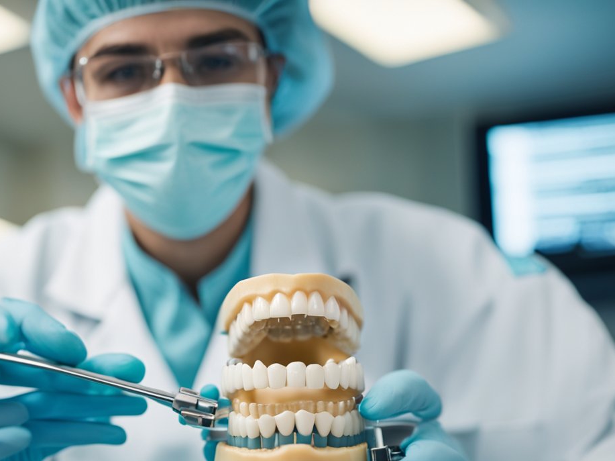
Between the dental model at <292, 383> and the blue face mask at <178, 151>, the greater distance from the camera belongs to the blue face mask.
